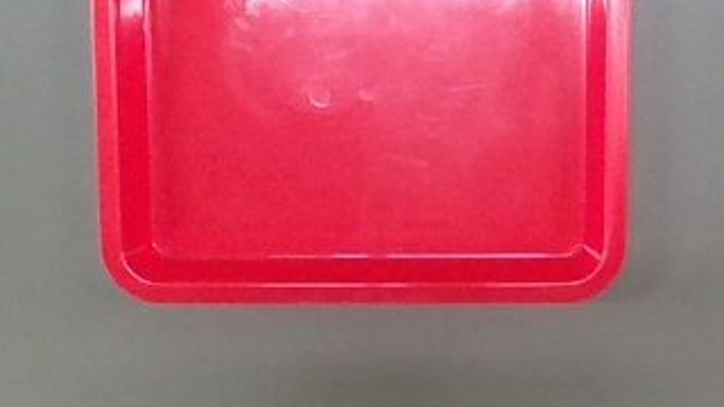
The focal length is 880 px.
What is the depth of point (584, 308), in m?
0.585
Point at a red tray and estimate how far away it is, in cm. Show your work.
Position in the image: (365, 78)
Endpoints: (96, 90), (627, 90)
Size in pixels = 627 - 96 = 531 px
Physical size: about 32.9 cm
Depth = focal length * physical size / size in pixels = 880 * 32.9 / 531 = 54.5 cm
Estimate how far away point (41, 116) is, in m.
0.569
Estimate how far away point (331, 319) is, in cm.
58.4
